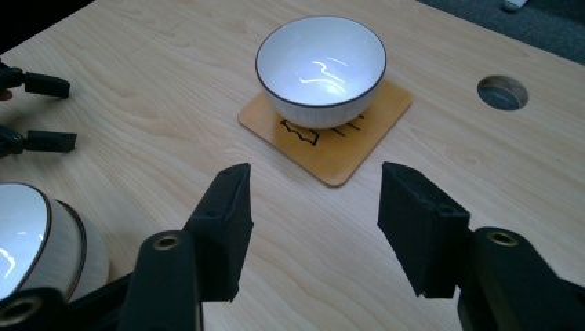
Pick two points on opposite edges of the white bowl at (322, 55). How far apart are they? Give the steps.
Real size ≈ 11.1 cm
Edge pixels: (257, 72), (384, 72)
Size in pixels = 384 - 257 = 127 px
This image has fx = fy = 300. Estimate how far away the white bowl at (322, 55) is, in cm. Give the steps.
Distance = focal length × real size / size in pixels = 300 × 11.1 / 127 = 26.2 cm
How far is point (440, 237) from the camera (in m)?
0.07
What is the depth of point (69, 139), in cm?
31.8
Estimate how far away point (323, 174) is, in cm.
28.6
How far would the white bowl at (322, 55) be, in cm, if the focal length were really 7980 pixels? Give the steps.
Distance = focal length × real size / size in pixels = 7980 × 11.1 / 127 = 697.5 cm
